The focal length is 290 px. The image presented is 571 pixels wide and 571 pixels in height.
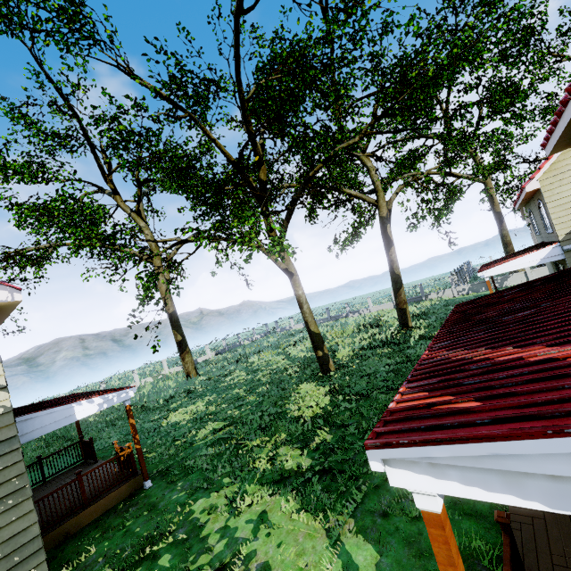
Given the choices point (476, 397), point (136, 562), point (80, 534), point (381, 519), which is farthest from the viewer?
point (80, 534)

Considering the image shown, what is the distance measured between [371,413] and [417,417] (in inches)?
321

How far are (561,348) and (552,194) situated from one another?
46.5ft

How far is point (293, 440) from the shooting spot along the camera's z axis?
9.26 metres

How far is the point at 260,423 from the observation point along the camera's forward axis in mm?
10961

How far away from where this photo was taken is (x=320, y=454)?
8.14 m

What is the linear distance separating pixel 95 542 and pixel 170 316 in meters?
20.3

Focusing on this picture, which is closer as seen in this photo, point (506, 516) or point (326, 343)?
point (506, 516)

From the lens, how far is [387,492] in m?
6.00

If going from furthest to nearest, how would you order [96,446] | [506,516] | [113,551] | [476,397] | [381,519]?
[96,446], [113,551], [381,519], [506,516], [476,397]

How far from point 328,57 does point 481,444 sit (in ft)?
59.8

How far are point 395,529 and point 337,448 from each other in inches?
124

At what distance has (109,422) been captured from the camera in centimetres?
1928

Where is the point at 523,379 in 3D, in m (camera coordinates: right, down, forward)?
(1.78, 0.70, 2.13)

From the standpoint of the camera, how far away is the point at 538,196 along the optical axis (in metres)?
13.4

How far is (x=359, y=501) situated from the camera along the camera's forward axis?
5.94m

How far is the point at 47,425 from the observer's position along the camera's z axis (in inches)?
304

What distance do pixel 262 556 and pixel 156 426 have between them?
1226 cm

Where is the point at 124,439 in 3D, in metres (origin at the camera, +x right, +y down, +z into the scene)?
(-8.37, 8.00, 14.84)

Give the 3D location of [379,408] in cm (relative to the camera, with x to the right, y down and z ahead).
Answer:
(328, 427, 994)

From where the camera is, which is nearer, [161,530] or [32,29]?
[161,530]

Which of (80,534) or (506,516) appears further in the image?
(80,534)

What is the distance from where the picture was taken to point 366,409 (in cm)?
1009
